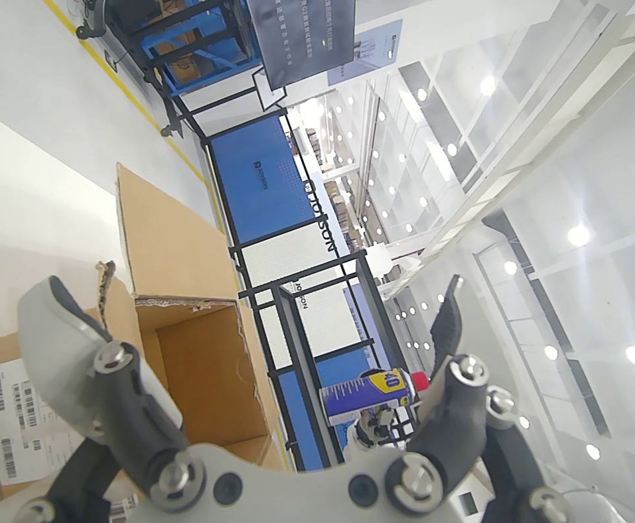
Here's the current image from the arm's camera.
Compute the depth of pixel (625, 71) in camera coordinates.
4.28 m.
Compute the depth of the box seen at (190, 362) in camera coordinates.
0.53 m.
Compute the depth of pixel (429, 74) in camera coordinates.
4.39 m.
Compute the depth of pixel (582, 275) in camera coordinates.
4.50 m.
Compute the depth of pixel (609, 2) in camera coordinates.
3.37 m.
